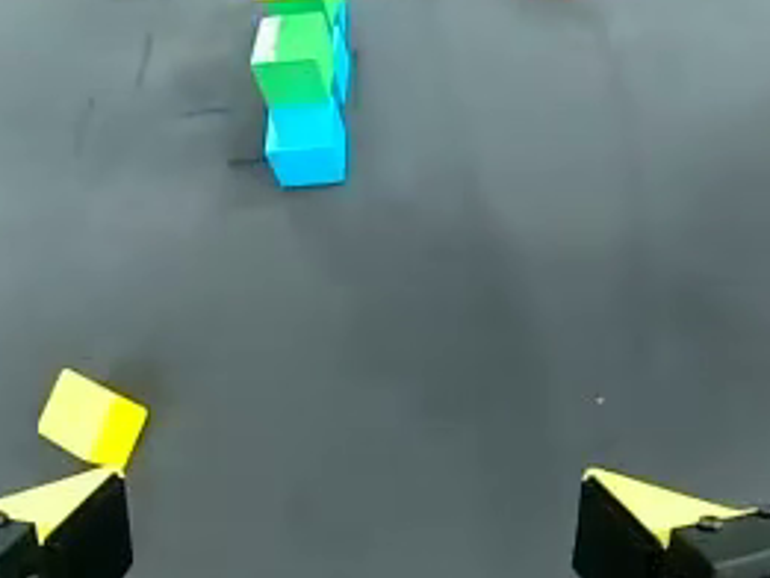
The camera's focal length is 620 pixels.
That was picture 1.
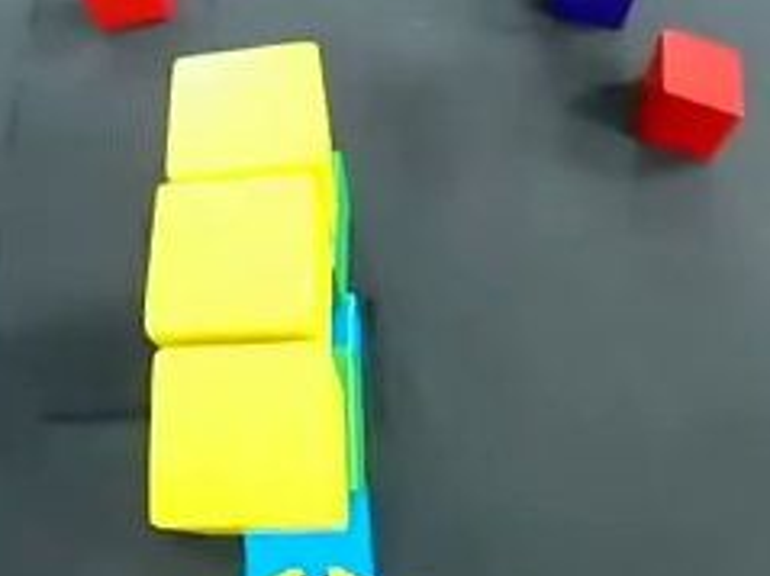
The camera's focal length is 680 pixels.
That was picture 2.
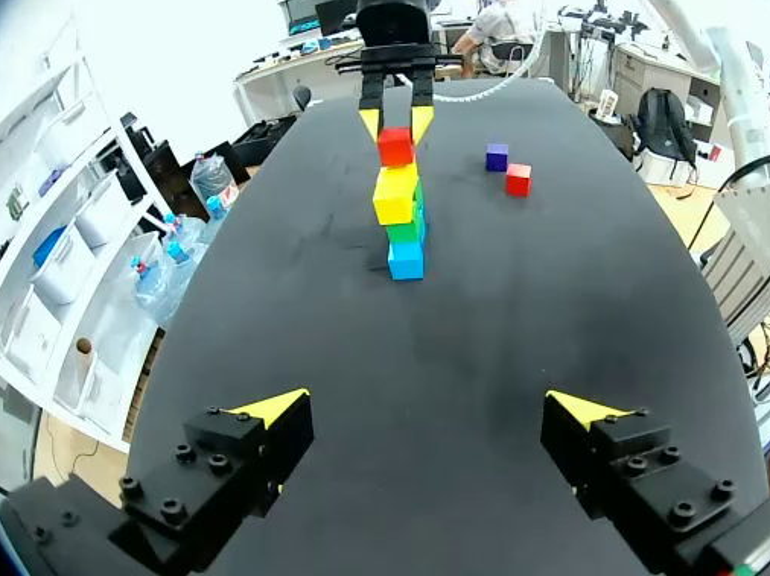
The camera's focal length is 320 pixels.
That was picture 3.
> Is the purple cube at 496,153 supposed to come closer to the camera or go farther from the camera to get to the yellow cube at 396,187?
closer
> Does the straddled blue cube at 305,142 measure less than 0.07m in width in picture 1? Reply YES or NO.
YES
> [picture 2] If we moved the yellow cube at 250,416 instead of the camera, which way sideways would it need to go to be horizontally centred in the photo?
right
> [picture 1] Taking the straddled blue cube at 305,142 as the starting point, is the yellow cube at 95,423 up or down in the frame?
down
